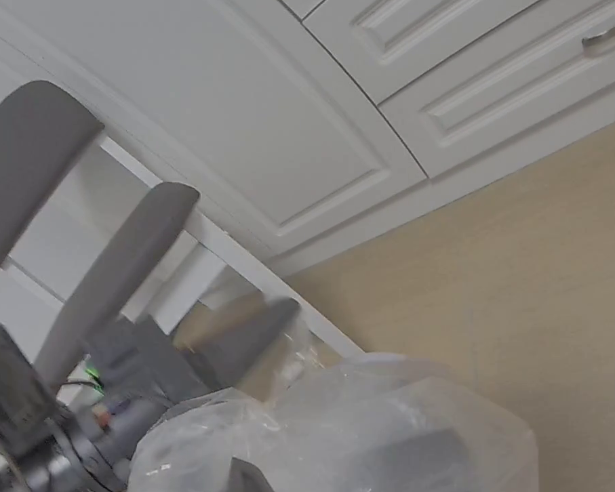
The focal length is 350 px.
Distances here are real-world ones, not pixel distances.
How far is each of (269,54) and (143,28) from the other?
0.727ft

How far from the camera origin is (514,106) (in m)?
0.560

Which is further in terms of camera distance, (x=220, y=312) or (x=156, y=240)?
(x=220, y=312)

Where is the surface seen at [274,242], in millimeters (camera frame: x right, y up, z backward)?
(-79, 8, -861)

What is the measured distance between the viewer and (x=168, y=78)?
0.578 meters

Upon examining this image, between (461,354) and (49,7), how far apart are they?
0.908 meters

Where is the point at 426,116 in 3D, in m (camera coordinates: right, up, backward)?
(0.209, 0.219, -0.598)

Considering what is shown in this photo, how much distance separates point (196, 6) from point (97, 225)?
2.179 feet

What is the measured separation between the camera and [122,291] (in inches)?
12.52

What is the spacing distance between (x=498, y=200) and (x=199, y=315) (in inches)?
37.79

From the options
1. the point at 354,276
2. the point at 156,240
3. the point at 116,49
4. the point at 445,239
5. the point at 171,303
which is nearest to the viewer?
the point at 156,240

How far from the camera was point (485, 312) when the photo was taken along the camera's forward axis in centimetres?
52.7

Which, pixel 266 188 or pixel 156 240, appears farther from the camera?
pixel 266 188

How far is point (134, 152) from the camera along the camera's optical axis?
2.296ft

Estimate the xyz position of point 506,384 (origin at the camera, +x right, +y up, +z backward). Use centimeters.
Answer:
(27.2, -17.3, -43.6)

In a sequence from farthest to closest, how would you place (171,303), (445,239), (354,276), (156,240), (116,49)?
1. (354,276)
2. (445,239)
3. (116,49)
4. (171,303)
5. (156,240)

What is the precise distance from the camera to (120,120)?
64.4 cm

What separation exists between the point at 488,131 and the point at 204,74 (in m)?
0.499

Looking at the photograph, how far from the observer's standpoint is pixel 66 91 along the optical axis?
0.563 m

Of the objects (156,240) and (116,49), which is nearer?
(156,240)

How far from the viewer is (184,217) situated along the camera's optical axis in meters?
0.335

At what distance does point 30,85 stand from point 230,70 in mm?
393

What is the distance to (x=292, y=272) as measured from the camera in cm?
94.5
